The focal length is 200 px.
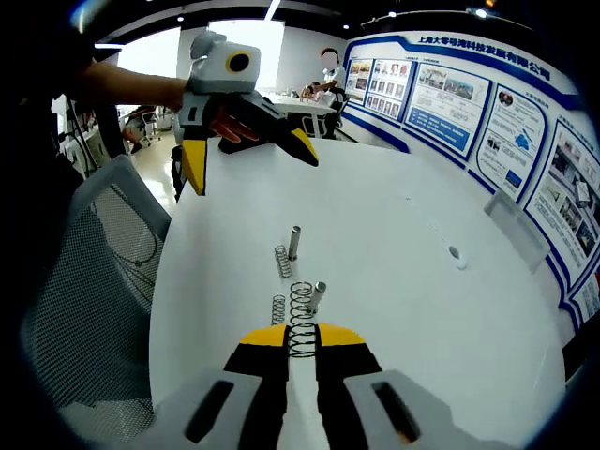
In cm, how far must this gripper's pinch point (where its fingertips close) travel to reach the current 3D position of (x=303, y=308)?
11.9

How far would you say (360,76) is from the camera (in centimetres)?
295.4

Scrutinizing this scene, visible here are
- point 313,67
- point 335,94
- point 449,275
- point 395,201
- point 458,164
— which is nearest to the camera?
point 449,275

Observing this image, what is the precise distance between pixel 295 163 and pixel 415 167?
62.2cm

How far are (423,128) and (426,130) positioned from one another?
2.26 inches

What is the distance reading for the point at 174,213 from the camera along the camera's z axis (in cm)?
33.0

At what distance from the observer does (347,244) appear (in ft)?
1.116

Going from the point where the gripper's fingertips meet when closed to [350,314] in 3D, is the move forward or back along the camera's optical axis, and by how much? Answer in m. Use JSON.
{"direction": "forward", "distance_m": 0.116}

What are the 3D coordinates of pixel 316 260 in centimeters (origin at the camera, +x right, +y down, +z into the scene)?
(2.0, 4.3, 30.3)

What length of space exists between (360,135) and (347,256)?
383.2 centimetres

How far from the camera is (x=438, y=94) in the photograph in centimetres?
157.5

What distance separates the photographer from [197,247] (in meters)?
0.281

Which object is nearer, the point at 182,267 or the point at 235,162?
the point at 182,267

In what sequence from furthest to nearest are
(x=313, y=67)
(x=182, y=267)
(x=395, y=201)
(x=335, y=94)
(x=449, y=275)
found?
(x=313, y=67) > (x=335, y=94) > (x=395, y=201) > (x=449, y=275) > (x=182, y=267)

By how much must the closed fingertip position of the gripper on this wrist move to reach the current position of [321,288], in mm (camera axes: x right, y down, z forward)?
(14, -3, 76)

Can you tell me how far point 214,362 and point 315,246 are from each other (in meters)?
0.231

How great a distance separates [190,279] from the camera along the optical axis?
0.779 feet

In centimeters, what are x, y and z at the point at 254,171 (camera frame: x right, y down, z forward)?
(-12.9, -16.1, 49.2)

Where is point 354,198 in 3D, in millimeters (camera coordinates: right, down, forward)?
(123, -82, 462)

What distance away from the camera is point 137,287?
22.0 cm

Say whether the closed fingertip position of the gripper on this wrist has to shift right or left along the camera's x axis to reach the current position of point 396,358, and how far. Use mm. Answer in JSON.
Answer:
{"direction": "right", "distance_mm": 115}

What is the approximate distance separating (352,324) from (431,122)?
2.712m

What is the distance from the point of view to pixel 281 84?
3.358m

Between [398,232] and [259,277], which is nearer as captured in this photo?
[259,277]

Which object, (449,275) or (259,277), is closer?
(259,277)

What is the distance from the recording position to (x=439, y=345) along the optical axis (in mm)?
209

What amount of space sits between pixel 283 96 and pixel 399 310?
353.1 cm
